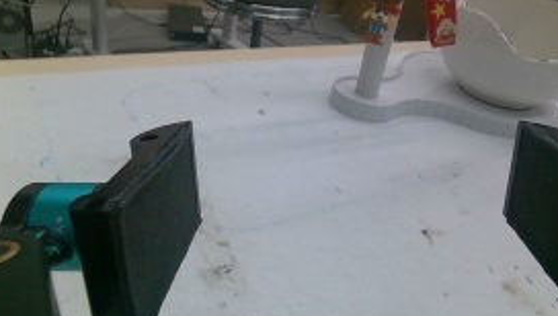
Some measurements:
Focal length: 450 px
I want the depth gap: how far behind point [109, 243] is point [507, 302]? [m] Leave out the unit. 0.145
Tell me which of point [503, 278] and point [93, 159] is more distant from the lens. point [93, 159]
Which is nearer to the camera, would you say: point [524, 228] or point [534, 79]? point [524, 228]
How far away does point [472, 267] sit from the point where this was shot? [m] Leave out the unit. 0.233
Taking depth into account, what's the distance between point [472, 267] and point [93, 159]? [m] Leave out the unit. 0.222
